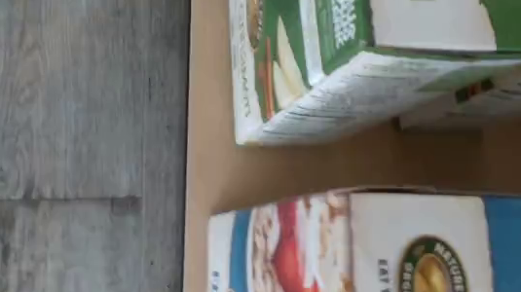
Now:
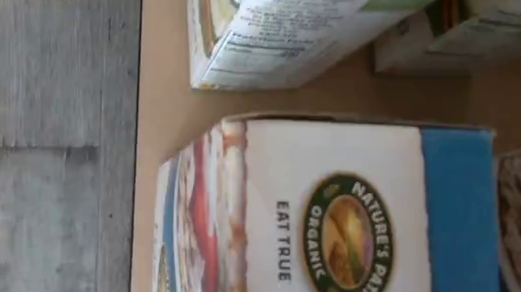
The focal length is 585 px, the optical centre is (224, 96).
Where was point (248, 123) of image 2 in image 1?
[352, 195]
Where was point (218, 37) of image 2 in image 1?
[282, 108]
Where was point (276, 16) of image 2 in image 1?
[341, 95]
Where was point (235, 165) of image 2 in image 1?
[343, 231]
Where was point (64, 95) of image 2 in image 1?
[109, 150]
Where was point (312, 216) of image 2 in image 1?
[405, 271]
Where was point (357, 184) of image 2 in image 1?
[438, 244]
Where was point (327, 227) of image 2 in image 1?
[417, 280]
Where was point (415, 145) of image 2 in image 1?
[480, 211]
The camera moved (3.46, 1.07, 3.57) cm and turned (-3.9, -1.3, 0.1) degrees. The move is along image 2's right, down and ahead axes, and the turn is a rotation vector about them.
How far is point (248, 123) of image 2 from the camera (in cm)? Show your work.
Match in image 1: (352, 195)
Lens distortion: small
With the camera's turn undone = (352, 195) rotated by (3.9, 1.3, -0.1) degrees = (365, 155)
Shift in x = 365 - 248 = 117 px
Pixels from centre = 365 - 224 = 141 px
Depth = (focal length · move right - pixels from centre · move ahead) / shift = (585 · 3.46 - 141 · 3.57) / 117 = (2024.1 - 503.37) / 117 = 1520.73 / 117 = 13.0 cm
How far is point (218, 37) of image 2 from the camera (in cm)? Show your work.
Match in image 1: (282, 108)
Lens distortion: small
With the camera's turn undone = (282, 108) rotated by (3.9, 1.3, -0.1) degrees = (295, 68)
Shift in x = 295 - 218 = 77 px
Pixels from centre = 295 - 224 = 71 px
Depth = (focal length · move right - pixels from centre · move ahead) / shift = (585 · 3.46 - 71 · 3.57) / 77 = (2024.1 - 253.47) / 77 = 1770.63 / 77 = 23.0 cm
